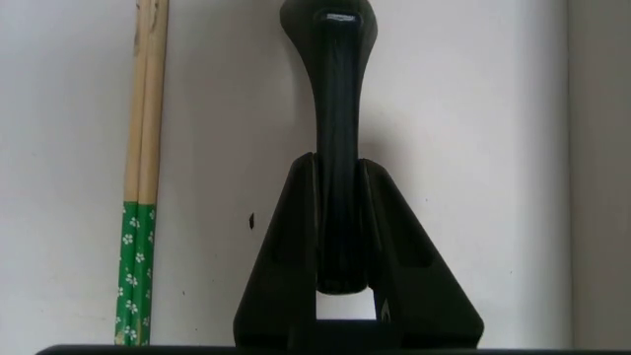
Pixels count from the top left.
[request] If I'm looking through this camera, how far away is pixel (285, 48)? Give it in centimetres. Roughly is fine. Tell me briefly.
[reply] Estimated at 16cm.
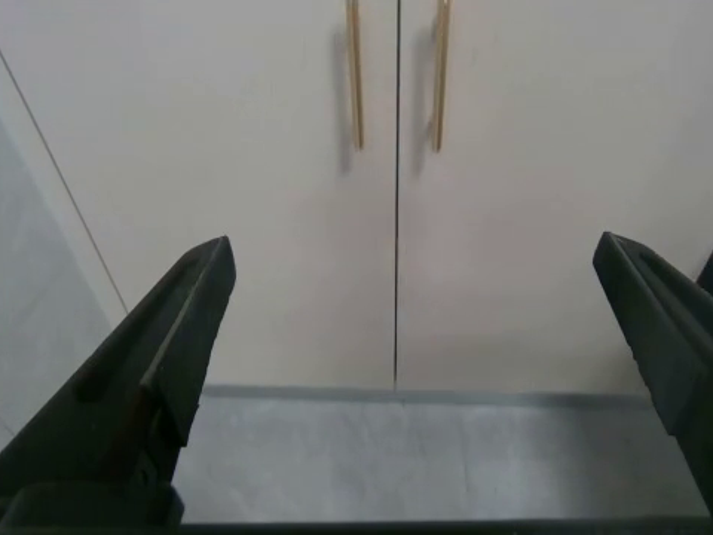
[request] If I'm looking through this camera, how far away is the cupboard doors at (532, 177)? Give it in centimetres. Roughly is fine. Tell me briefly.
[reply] Estimated at 50cm.
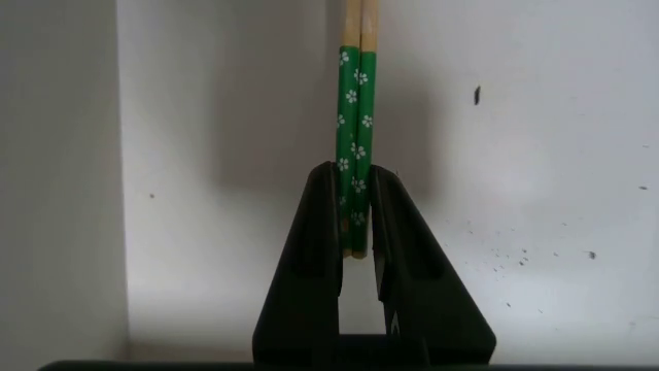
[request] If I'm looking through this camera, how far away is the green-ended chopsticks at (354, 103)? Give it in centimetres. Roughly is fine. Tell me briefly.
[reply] Estimated at 12cm.
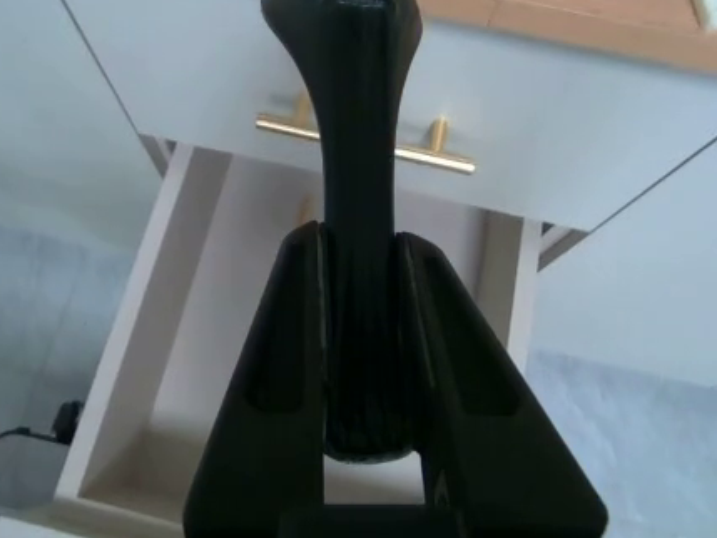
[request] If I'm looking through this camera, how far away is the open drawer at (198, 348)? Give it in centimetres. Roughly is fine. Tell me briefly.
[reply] Estimated at 57cm.
